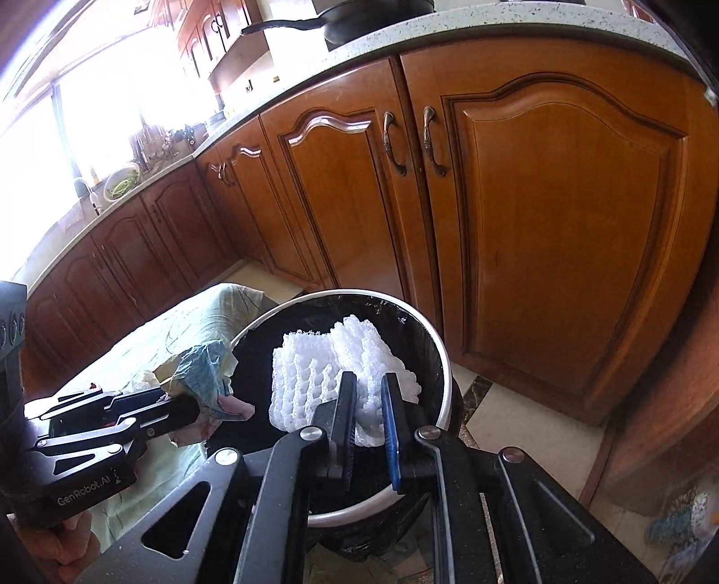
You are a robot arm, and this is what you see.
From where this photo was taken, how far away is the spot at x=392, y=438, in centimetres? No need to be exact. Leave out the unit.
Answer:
8
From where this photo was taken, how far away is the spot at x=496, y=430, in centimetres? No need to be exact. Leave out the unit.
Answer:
55
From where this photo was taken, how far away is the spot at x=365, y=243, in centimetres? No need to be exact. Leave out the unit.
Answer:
65
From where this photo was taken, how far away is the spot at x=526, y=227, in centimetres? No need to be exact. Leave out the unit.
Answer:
35
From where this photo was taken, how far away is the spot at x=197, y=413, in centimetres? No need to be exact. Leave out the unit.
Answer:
13
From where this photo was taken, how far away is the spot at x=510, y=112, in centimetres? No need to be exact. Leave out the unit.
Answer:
25
